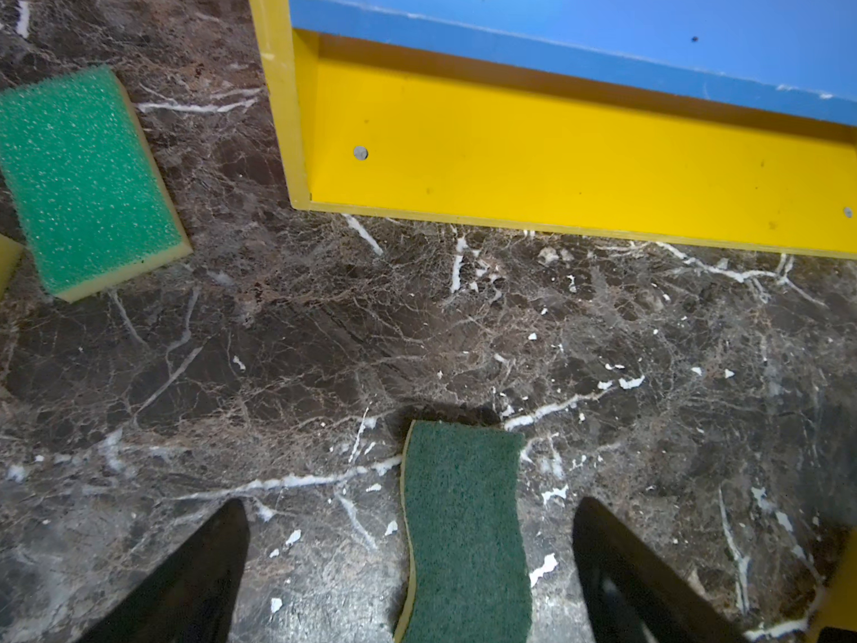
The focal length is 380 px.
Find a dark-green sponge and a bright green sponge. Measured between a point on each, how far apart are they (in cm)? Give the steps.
Dark-green sponge: pixel (469, 589), depth ≈ 20.2 cm
Bright green sponge: pixel (100, 222), depth ≈ 20.9 cm
Gap in the image plane ≈ 27.2 cm
Depth gap = 20.9 − 20.2 = 0.7 cm
Straight-line distance = √(gap in the image plane² + depth gap²) = √(27.2² + 0.7²) = 27.2 cm
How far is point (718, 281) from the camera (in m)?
0.306
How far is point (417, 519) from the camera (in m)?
0.204
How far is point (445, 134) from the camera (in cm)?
27.4
